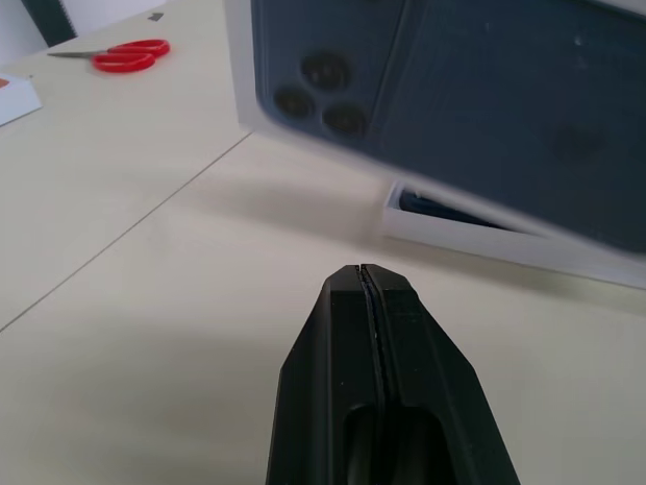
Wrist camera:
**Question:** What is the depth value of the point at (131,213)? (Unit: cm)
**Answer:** 28.3 cm

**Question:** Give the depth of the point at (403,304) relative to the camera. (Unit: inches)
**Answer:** 2.9 in

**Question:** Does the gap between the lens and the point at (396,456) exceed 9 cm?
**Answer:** no

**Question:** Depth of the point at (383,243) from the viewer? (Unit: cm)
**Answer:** 24.1 cm

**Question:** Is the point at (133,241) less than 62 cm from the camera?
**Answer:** yes

